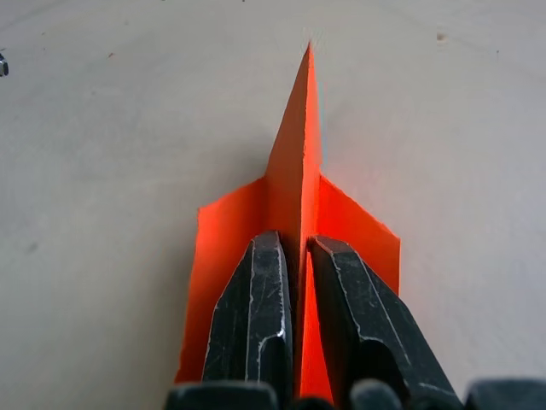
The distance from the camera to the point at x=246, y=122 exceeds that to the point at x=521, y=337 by 5.6 centimetres.
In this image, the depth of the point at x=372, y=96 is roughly 15.7 centimetres.
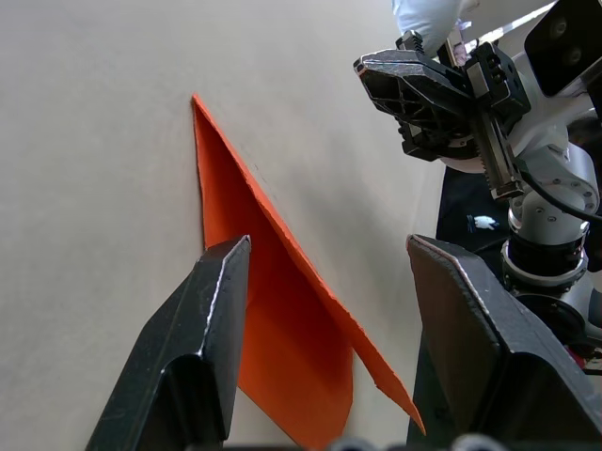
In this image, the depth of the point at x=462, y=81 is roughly 18.1 centimetres.
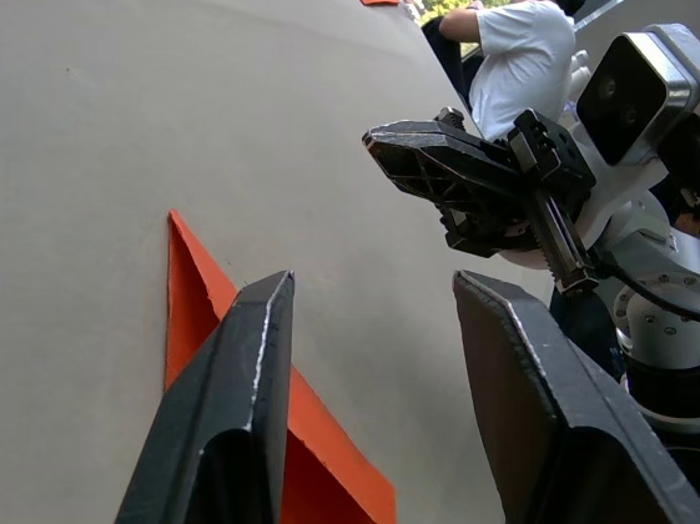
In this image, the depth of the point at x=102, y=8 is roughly 24.0 centimetres.
